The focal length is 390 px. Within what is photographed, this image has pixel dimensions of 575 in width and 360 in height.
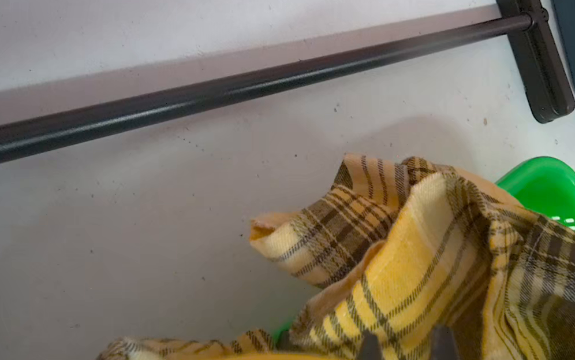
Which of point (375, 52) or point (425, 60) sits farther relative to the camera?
point (425, 60)

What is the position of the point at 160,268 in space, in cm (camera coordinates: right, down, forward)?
(-7.8, 5.3, 28.8)

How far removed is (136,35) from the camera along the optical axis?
0.29 m

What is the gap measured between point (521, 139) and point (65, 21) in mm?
435

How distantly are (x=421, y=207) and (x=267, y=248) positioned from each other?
7.4cm

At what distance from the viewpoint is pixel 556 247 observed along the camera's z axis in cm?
18.4

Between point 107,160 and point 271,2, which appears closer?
point 107,160

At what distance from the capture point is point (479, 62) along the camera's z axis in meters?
0.40

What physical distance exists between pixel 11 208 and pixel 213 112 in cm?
12.2

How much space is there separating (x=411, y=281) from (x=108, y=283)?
0.20 meters

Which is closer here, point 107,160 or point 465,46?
point 107,160

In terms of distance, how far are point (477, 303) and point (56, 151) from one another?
25.7 cm

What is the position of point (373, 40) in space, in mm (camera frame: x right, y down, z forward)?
(83, -126, 354)

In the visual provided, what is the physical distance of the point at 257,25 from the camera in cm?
32.1

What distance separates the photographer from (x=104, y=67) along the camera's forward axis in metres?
0.29

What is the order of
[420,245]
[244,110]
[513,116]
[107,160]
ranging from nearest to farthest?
[420,245] < [107,160] < [244,110] < [513,116]

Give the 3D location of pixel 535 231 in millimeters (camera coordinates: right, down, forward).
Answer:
(133, 27, 187)

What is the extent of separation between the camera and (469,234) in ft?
0.57

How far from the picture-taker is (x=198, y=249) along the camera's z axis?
29.6 cm

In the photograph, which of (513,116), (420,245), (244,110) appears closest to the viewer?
(420,245)

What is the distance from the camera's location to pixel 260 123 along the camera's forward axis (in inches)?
12.37

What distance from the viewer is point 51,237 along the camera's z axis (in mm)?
273

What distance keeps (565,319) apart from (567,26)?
42.5 centimetres
